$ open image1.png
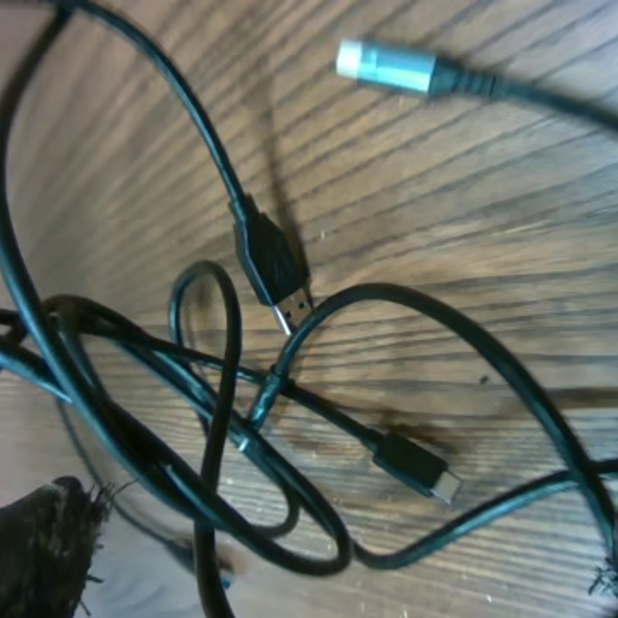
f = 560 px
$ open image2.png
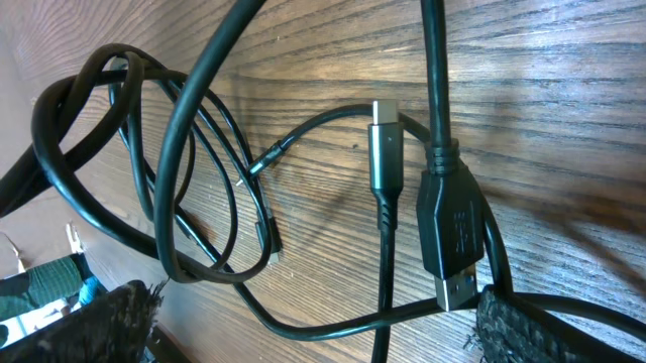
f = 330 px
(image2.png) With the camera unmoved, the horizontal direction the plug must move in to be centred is left.
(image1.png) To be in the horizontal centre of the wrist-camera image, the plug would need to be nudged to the left.
